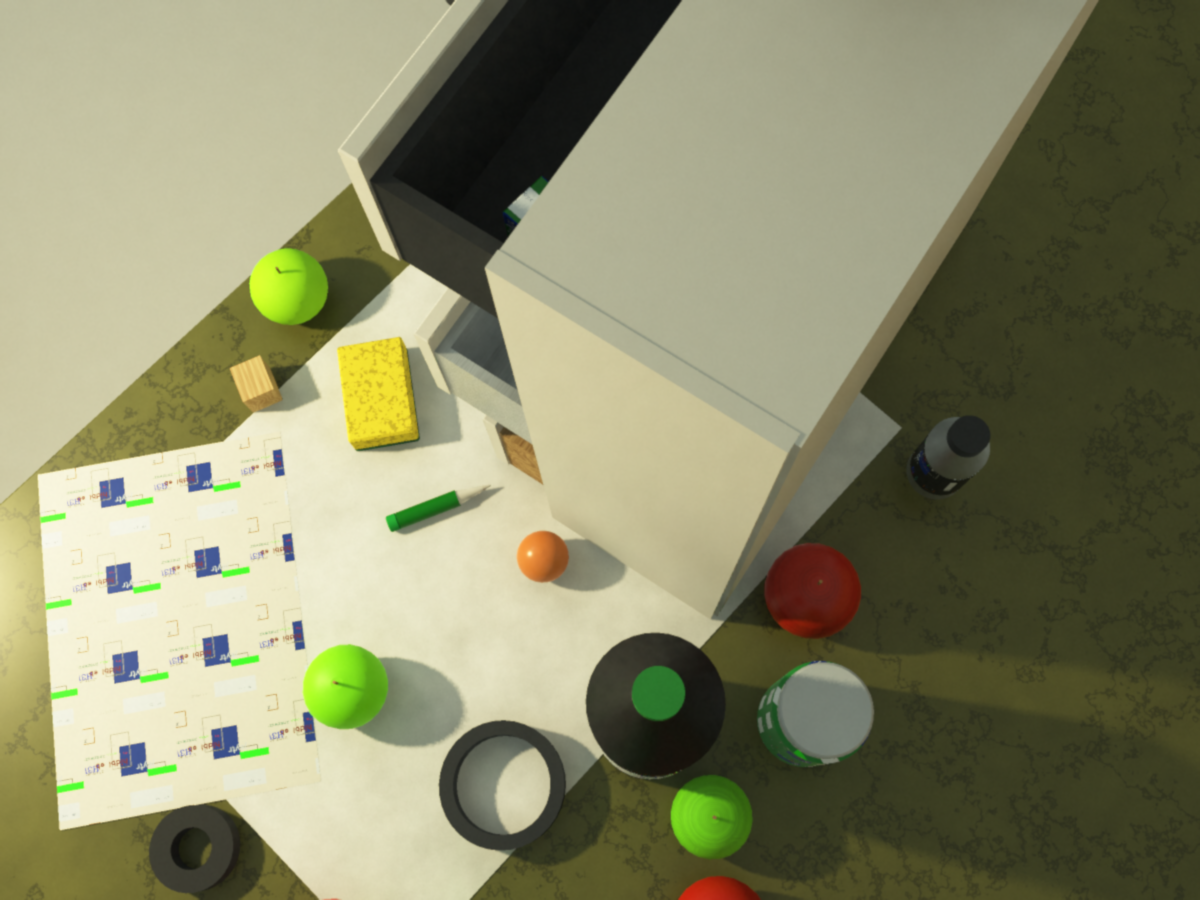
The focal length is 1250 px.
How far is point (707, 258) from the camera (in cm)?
55.7
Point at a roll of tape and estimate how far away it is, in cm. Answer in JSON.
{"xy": [455, 765], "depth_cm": 98.1}
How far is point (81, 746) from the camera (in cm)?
101.5
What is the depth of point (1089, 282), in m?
1.104
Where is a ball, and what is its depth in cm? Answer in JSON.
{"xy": [542, 556], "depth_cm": 100.5}
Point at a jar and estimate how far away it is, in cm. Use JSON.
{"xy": [815, 715], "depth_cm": 87.9}
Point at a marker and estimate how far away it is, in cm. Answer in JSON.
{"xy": [431, 507], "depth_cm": 104.7}
